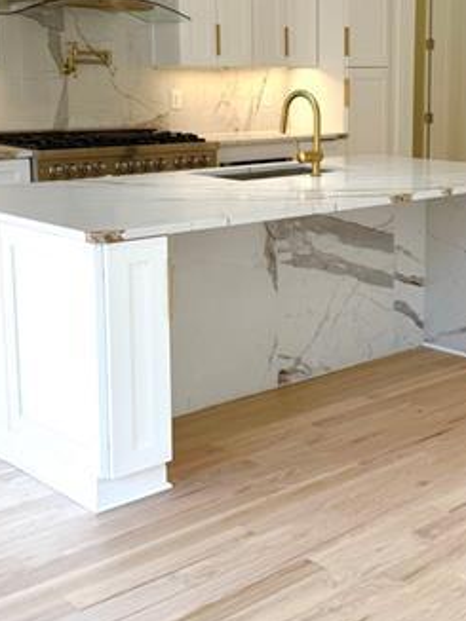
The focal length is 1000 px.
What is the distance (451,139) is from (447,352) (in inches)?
163

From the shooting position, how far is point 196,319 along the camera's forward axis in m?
3.86

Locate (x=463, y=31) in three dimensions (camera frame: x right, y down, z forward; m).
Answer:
(1.93, -2.35, 8.08)

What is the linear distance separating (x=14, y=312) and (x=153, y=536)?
2.87ft

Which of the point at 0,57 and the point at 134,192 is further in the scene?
the point at 0,57

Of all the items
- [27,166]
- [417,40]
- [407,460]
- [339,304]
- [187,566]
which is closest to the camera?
[187,566]

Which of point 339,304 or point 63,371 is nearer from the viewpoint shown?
point 63,371

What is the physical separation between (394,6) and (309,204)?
4114 mm

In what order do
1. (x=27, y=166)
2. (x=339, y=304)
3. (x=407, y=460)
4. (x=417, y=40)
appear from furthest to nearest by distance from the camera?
1. (x=417, y=40)
2. (x=27, y=166)
3. (x=339, y=304)
4. (x=407, y=460)

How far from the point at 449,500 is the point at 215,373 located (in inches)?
47.5

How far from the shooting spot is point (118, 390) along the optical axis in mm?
3040

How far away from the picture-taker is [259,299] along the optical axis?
402cm

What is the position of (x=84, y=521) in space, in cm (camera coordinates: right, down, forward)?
(-43, 62, 309)

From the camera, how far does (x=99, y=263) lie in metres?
2.92

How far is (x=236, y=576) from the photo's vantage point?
8.95 ft

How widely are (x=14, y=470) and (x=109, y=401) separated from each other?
65 centimetres

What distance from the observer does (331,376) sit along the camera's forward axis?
4.35 meters

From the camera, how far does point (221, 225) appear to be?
3111 millimetres

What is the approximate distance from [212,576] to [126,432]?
56 cm

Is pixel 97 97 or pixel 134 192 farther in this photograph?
pixel 97 97

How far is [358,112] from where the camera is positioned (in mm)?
6961

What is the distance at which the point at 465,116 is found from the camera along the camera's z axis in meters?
8.19

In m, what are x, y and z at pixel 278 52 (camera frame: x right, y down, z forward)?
(0.31, -1.74, 6.59)
